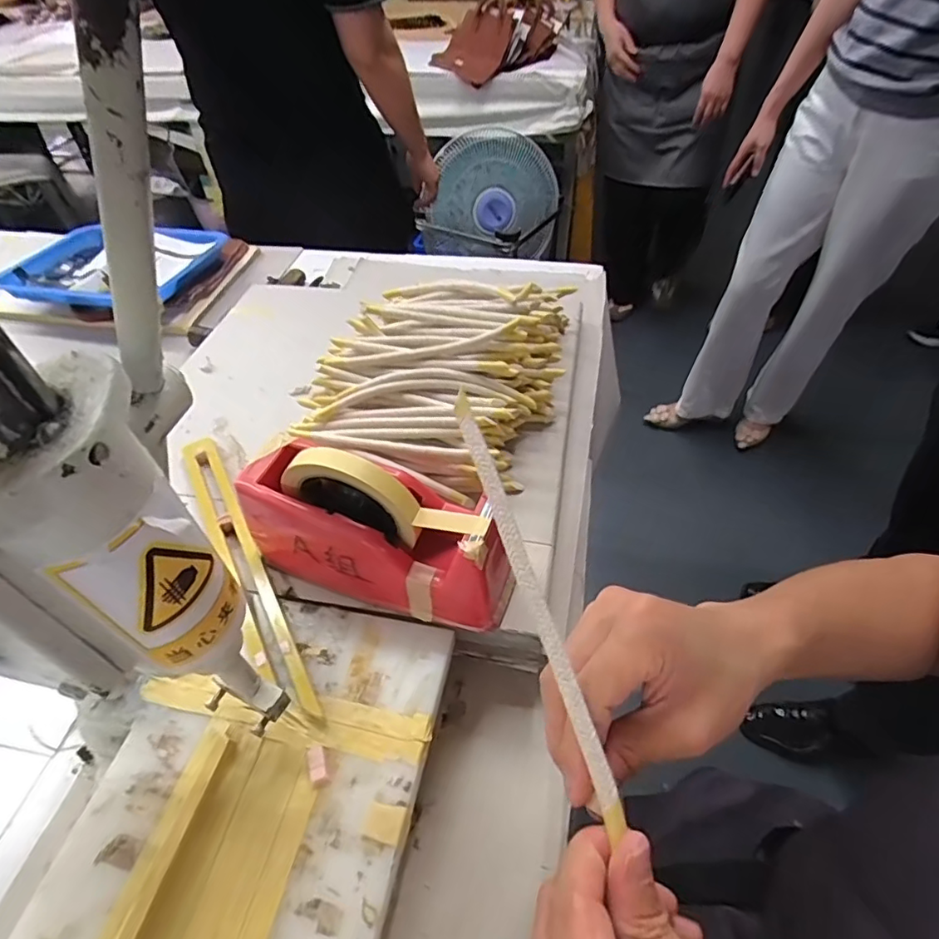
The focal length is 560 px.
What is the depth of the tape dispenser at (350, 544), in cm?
40.9
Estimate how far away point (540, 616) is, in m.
0.247
